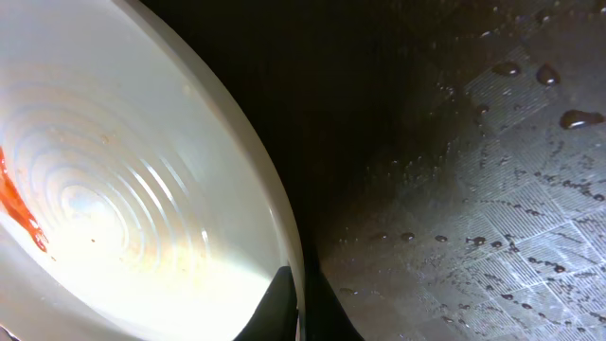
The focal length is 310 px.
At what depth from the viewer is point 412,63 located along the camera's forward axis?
6.3 cm

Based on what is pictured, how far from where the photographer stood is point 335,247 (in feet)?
0.297

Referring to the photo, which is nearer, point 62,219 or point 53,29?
point 53,29

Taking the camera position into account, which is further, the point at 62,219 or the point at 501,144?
the point at 62,219

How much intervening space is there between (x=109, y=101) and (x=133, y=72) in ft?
0.050

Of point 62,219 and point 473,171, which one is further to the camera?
point 62,219

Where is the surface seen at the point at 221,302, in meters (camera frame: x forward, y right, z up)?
(0.117, -0.030, -0.051)

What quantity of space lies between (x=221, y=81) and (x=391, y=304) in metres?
0.081

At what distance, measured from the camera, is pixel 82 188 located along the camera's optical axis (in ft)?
0.374

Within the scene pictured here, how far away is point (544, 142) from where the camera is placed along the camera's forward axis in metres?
0.061

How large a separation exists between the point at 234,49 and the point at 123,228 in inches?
3.31

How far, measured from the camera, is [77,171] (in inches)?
4.36

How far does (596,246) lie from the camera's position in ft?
0.216

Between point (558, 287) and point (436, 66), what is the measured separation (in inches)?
2.40

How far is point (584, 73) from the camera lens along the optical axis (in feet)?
0.178

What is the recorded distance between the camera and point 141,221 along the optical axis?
4.37 inches

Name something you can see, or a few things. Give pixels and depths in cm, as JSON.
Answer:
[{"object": "dirty plate", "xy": [133, 180], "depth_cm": 10.3}, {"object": "wet brown tray", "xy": [473, 208], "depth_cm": 7.1}]

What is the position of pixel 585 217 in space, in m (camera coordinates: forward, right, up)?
(0.064, 0.060, -0.010)
